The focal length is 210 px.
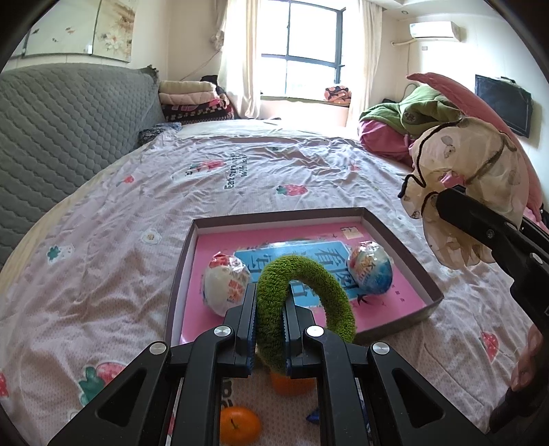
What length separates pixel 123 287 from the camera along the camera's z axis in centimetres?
23.0

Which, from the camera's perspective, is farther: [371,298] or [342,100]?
[342,100]

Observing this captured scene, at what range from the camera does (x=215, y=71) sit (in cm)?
193.3

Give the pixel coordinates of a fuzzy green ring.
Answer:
(305, 295)

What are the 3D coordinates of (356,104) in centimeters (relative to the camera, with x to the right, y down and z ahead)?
(116.9, -179.8, 232.6)

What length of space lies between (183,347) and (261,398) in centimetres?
12.1

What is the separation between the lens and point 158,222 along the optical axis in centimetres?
33.8

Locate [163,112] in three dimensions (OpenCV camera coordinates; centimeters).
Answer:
(-92.0, -105.3, 142.0)

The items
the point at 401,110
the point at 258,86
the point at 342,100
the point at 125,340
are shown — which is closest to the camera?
the point at 125,340

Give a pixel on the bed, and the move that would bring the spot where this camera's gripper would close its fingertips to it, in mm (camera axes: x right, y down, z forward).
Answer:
[137, 212], offset (-267, -80, 231)

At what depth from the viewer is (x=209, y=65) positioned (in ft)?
6.123

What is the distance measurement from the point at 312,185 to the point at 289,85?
3.224 meters

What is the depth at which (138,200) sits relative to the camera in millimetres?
399

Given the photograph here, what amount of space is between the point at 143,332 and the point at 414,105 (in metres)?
1.058

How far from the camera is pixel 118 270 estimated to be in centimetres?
24.1

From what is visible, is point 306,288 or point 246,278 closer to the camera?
point 246,278

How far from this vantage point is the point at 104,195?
0.425m

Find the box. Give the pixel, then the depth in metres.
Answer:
[394,246], 0.280 metres

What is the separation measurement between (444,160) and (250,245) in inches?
10.59

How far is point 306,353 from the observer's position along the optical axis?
7.1cm
